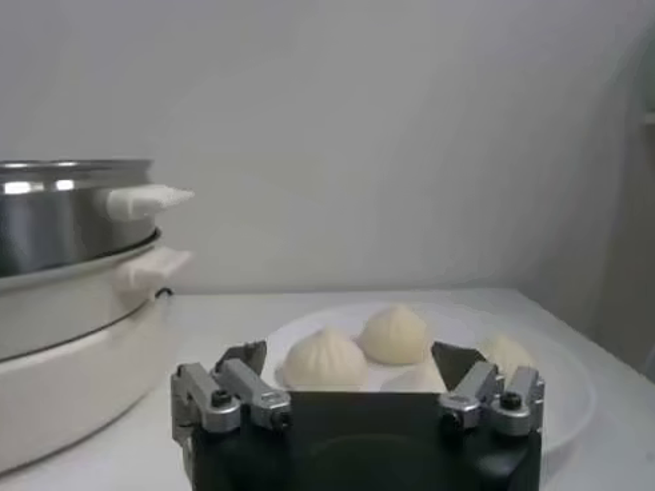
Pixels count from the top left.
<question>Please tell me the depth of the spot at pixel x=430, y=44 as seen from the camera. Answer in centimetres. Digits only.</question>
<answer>63.3</answer>
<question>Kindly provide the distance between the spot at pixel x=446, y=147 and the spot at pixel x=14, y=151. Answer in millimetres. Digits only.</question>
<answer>647</answer>
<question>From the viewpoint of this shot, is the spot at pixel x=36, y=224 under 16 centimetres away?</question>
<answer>No.</answer>
